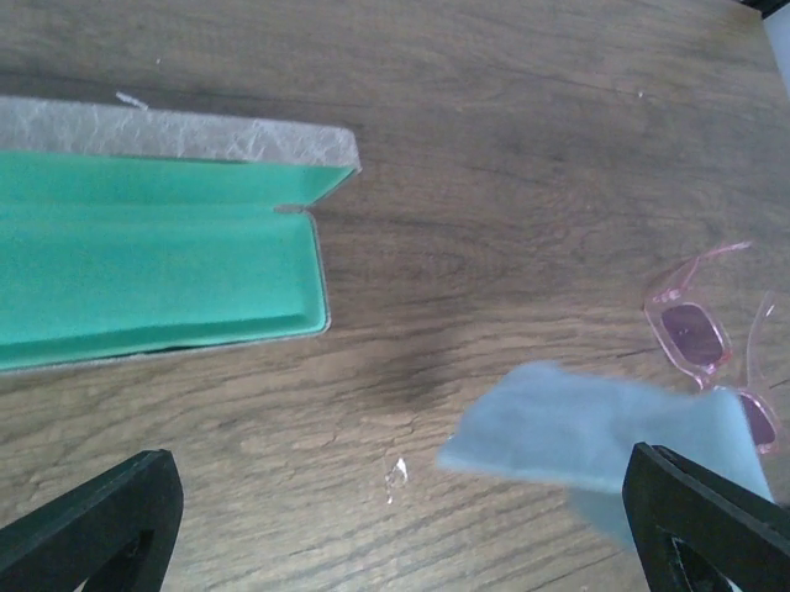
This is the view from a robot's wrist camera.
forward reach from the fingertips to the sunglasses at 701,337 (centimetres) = 25
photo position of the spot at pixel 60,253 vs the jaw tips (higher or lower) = higher
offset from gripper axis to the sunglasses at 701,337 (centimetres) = right: 23; down: 11
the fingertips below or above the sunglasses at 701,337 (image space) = below
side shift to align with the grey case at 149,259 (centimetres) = left: 12
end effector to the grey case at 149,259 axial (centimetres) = 14
